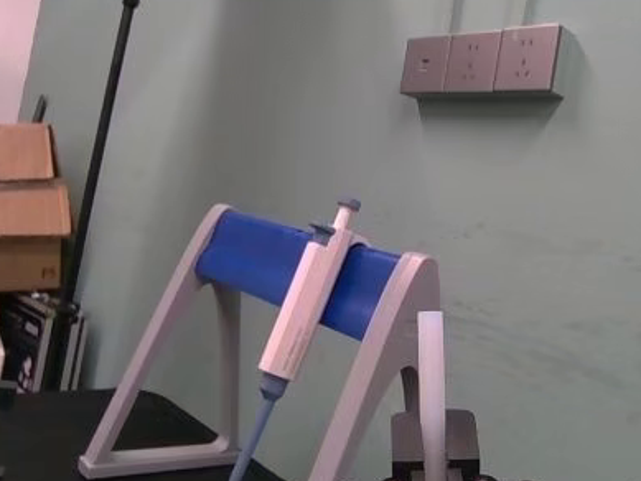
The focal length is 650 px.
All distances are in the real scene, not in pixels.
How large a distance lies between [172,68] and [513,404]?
1196mm

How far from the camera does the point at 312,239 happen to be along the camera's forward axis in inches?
19.88

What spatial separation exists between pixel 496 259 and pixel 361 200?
281mm

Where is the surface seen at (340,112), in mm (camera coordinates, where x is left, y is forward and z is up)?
(-36, 1115, 221)

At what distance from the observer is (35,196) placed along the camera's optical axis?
1.806 m

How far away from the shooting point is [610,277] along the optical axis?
72.0 cm

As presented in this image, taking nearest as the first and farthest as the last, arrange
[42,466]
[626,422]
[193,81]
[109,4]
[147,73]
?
[42,466] → [626,422] → [193,81] → [147,73] → [109,4]

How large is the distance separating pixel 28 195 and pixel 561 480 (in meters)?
1.536

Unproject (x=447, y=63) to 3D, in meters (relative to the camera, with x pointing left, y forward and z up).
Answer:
(-0.180, 0.896, 0.252)

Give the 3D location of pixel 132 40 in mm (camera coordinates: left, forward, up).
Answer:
(515, 1822, 555)

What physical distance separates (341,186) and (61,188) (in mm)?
1057

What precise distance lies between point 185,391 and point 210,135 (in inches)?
21.62

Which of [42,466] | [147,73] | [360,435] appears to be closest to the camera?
[360,435]

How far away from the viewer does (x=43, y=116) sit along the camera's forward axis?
7.650ft

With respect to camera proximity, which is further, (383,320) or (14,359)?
(14,359)

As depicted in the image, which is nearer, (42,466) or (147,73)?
(42,466)

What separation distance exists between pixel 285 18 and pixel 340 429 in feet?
3.300

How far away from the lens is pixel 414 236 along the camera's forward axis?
0.957 meters

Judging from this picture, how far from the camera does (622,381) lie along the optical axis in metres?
0.700

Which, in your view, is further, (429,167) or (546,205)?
(429,167)

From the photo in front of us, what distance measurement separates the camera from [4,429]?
0.715 meters

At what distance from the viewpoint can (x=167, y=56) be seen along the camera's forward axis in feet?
5.420

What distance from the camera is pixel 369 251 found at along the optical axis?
501 millimetres
